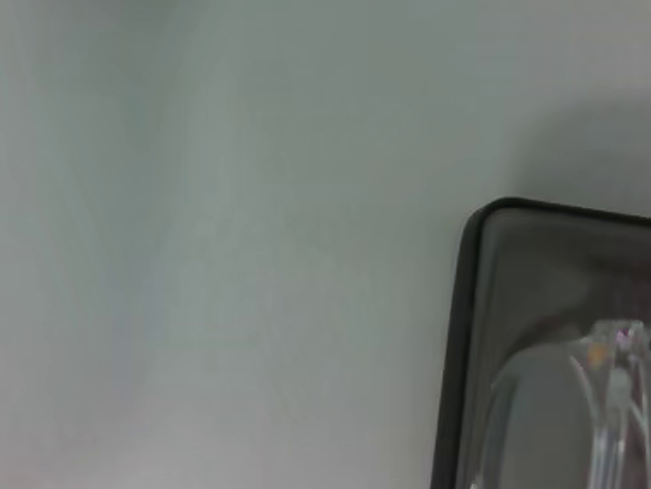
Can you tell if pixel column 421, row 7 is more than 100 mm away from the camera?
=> Yes
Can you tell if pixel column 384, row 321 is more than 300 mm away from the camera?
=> No
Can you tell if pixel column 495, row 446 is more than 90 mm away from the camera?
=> Yes
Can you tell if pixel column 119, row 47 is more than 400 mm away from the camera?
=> No
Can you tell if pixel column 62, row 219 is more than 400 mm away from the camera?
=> No
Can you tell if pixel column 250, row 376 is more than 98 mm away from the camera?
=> Yes
